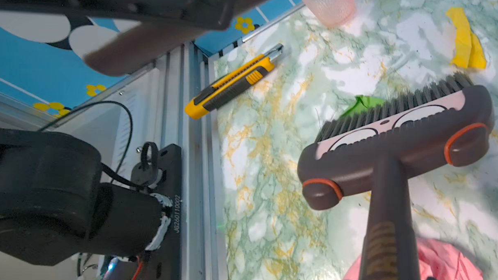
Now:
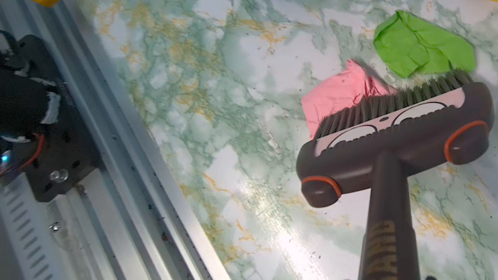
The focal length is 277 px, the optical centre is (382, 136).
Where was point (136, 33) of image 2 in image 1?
[253, 166]
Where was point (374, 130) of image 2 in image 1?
moved
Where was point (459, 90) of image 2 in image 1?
moved
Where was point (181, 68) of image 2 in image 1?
[281, 224]
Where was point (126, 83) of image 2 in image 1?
[228, 221]
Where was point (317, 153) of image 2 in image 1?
moved
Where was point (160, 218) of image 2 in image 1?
out of view
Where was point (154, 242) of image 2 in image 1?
out of view
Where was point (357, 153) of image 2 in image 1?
moved
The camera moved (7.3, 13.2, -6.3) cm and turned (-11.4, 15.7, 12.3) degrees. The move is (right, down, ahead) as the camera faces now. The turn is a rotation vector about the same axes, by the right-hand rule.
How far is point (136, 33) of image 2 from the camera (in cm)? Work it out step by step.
Match in image 1: (253, 166)
Lens distortion: small, but non-square pixels can throw off triangulation
Depth ≈ 33.6 cm
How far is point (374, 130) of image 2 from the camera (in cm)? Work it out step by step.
Match in image 1: it moved, so can't triangulate
Depth ≈ 17.4 cm
